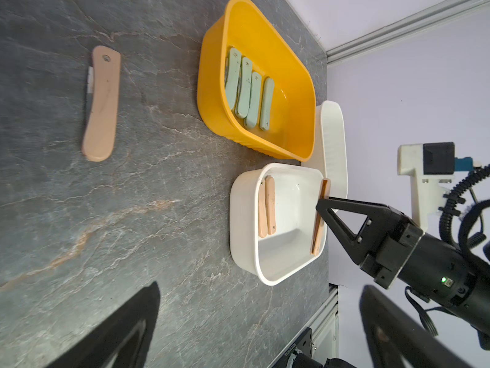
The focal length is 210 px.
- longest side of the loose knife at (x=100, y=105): 4.0 inches
